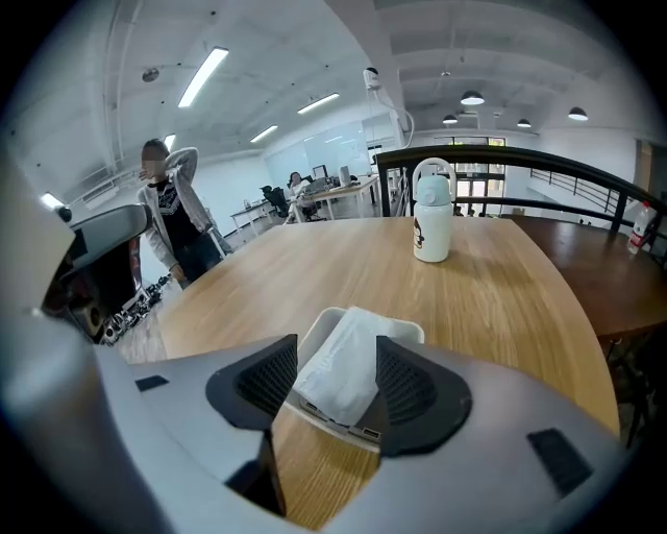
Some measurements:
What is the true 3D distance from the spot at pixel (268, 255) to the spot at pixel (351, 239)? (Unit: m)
Best guess: 0.328 meters.
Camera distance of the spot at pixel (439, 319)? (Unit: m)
That's 0.215 meters.
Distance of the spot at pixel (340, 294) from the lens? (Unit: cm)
Around 32.4 centimeters.
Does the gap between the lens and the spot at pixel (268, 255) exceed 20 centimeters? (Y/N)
Y.
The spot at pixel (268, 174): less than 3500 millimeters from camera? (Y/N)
N.
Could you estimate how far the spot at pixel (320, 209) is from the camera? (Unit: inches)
Somewhere near 126.9 inches.
